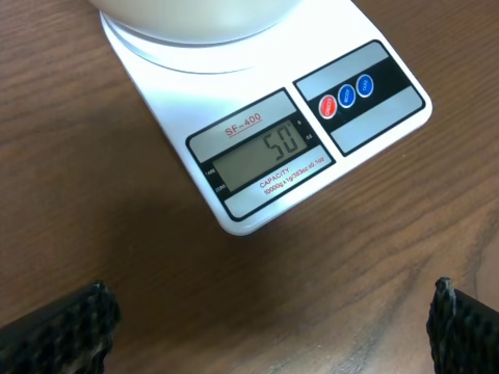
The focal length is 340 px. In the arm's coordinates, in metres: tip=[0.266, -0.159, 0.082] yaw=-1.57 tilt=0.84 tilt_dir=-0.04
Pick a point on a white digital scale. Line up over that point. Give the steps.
White digital scale: pixel (281, 104)
Going straight down, the gripper lands at: (265, 314)
Gap right in the image ≈ 0.006 m
Gap up in the image ≈ 0.115 m
Image right, in the arm's axes = (cos(yaw), sin(yaw)) = (cos(-1.57), sin(-1.57)) = (0.001, -1.000)
Image up, in the arm's axes = (-sin(yaw), cos(yaw)) = (1.000, 0.001)
Move = gap right × image right + gap up × image up = 0.006 × (0.001, -1.000) + 0.115 × (1.000, 0.001) = (0.115, -0.006) m
Goal = tip + move = (0.266, -0.159) + (0.115, -0.006) = (0.381, -0.165) m
Length of the move = √(0.115² + (-0.006)²) = 0.115 m
Lined up to begin with (within 0.02 m)? 0.115 ≥ 0.02, so no
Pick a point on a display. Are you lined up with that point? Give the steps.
Display: pixel (279, 143)
Going straight down, the gripper lands at: (265, 314)
Gap right in the image ≈ 0.005 m
Gap up in the image ≈ 0.091 m
Image right, in the arm's axes = (cos(yaw), sin(yaw)) = (cos(-1.57), sin(-1.57)) = (0.001, -1.000)
Image up, in the arm's axes = (-sin(yaw), cos(yaw)) = (1.000, 0.001)
Move = gap right × image right + gap up × image up = 0.005 × (0.001, -1.000) + 0.091 × (1.000, 0.001) = (0.091, -0.005) m
Goal = tip + move = (0.266, -0.159) + (0.091, -0.005) = (0.357, -0.164) m
Length of the move = √(0.091² + (-0.005)²) = 0.091 m
Lined up (within 0.02 m)? 0.091 ≥ 0.02, so no
